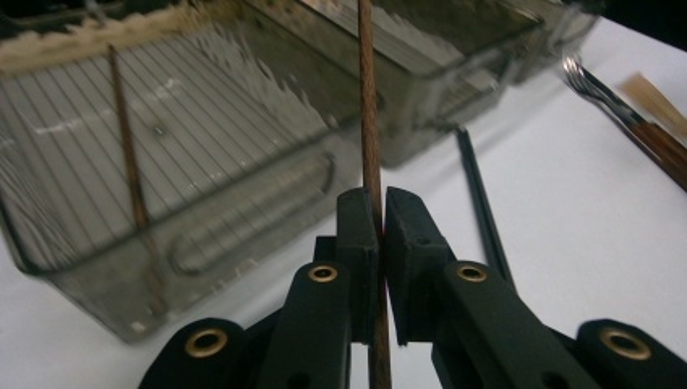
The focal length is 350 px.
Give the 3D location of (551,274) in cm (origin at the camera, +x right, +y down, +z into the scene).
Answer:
(13.0, 5.1, 21.9)

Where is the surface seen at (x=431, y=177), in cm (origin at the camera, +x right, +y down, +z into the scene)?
(6.4, -1.2, 25.6)

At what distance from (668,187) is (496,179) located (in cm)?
15.1

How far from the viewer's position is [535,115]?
32.2 centimetres

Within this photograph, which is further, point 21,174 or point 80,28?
point 80,28

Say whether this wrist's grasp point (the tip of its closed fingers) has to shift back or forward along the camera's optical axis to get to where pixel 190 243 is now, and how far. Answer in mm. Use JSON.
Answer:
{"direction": "forward", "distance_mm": 25}

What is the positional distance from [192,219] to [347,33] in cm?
14.9

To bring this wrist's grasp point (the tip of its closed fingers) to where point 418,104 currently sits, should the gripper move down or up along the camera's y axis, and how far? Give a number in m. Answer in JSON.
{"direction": "up", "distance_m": 0.061}

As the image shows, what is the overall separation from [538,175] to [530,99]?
104mm

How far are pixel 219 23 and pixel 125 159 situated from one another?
12.5 centimetres

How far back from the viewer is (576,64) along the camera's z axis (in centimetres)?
37.5

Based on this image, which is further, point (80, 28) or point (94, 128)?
point (80, 28)

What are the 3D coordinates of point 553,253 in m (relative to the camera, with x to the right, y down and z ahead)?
(0.137, 0.039, 0.229)

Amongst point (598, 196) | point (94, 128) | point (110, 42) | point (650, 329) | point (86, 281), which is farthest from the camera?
point (110, 42)

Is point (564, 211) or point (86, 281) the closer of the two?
point (86, 281)

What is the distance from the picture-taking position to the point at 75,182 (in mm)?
212

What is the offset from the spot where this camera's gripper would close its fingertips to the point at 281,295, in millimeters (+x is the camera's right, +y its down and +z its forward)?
(-43, 47, 75)

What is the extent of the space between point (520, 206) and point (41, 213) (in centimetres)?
29.5

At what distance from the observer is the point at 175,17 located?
0.316 m

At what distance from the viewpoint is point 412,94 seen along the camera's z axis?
0.660ft

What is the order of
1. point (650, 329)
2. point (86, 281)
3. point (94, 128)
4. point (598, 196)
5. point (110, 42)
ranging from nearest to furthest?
point (86, 281) → point (650, 329) → point (94, 128) → point (598, 196) → point (110, 42)

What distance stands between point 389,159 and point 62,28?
273mm

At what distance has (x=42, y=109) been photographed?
0.246 meters

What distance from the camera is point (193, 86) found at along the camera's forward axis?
0.280 metres

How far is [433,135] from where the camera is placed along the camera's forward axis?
10.27 inches

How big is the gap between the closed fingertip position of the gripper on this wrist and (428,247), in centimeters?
3.9

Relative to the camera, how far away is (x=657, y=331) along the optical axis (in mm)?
204
